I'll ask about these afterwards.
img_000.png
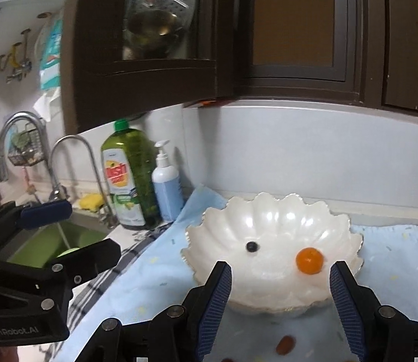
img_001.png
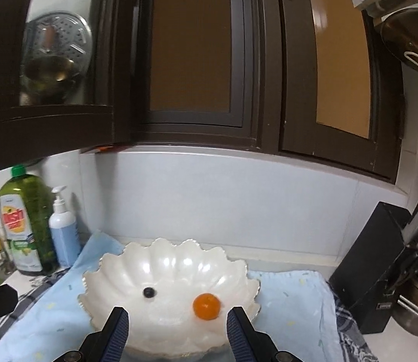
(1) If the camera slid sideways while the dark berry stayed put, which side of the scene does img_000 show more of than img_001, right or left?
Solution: left
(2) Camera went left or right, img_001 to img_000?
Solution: left
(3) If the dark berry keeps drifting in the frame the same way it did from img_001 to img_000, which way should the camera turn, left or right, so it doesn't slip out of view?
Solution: right
